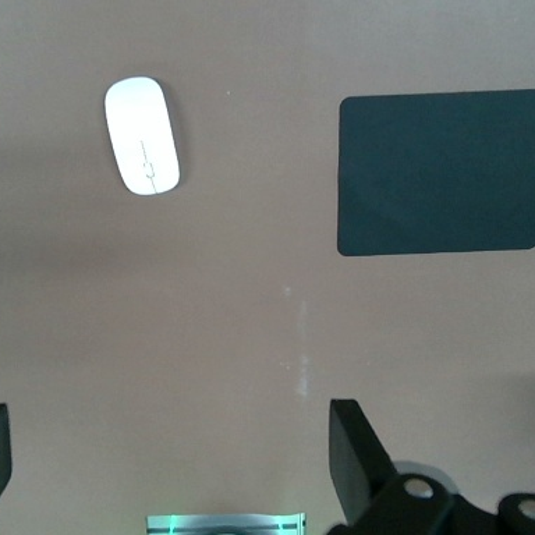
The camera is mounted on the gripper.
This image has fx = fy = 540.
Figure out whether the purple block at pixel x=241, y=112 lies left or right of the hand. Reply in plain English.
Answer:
I don't see a purple block.
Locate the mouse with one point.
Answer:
x=142, y=135
